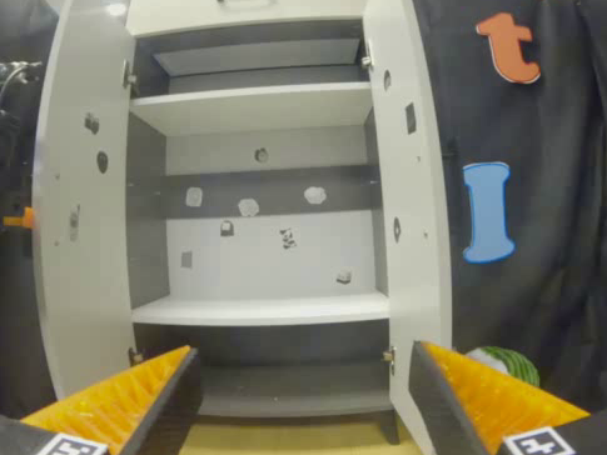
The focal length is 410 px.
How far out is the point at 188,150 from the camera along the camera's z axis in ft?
3.34

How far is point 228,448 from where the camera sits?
0.71 meters

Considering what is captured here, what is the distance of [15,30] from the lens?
0.77 meters

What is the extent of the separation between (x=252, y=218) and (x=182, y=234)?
19.5 cm

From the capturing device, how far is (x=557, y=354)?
1069mm

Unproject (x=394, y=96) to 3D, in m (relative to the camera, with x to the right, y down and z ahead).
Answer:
(0.138, -0.219, 0.557)

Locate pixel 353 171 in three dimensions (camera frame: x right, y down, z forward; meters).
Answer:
(0.127, -0.157, 0.993)

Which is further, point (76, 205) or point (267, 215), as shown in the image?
point (267, 215)

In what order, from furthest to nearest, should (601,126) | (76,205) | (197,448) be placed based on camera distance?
(601,126) > (197,448) > (76,205)

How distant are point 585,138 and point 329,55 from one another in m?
0.83

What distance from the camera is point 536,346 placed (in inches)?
42.60

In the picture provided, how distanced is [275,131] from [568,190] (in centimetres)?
88.5

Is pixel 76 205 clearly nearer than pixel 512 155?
Yes

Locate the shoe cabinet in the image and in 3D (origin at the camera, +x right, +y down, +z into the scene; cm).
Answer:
(250, 100), at (-10.5, -28.3, 75.0)

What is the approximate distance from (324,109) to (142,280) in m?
0.59

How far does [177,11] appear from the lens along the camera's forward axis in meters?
0.70

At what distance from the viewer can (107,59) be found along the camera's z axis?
0.60 meters

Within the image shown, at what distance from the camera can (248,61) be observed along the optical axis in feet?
3.01
